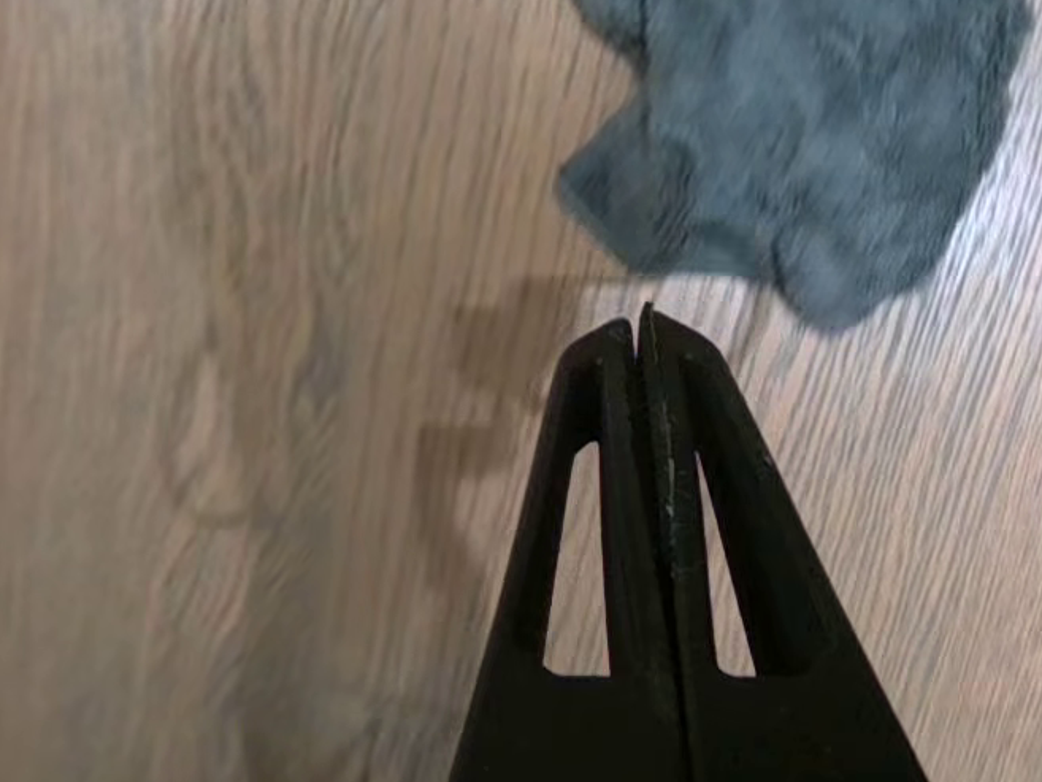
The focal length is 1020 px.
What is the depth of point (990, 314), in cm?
36.5
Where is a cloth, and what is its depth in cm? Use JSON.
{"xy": [790, 75], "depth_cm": 29.0}
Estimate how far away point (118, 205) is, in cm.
37.2
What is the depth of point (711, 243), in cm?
35.1
